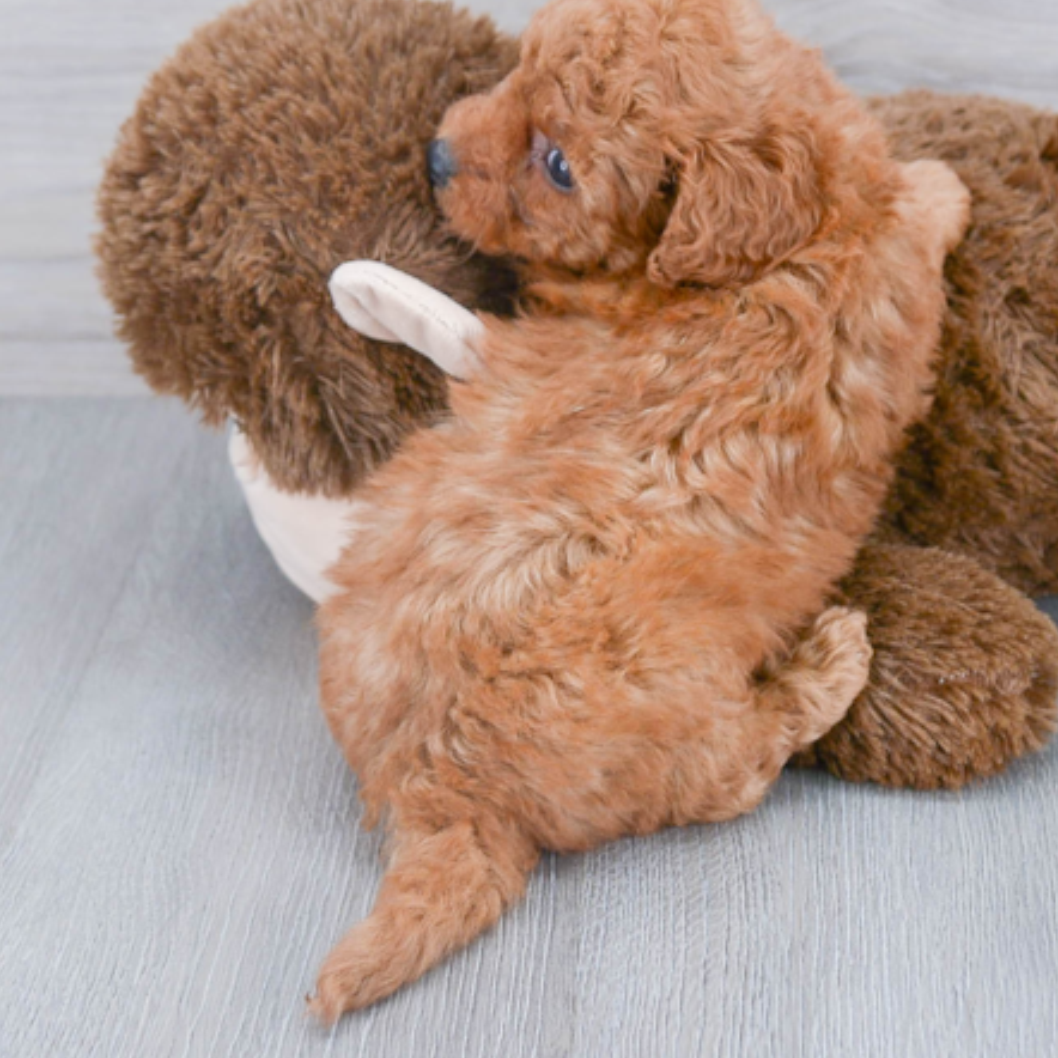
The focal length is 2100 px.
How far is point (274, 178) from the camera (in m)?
0.599
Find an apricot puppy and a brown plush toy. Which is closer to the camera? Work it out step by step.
Apricot puppy: pixel (628, 455), depth ≈ 56.2 cm
Brown plush toy: pixel (1032, 384), depth ≈ 63.1 cm
Compare the depths: 56.2 < 63.1
Closer to the camera: apricot puppy
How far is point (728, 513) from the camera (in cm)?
56.5
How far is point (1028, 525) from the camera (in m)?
0.643
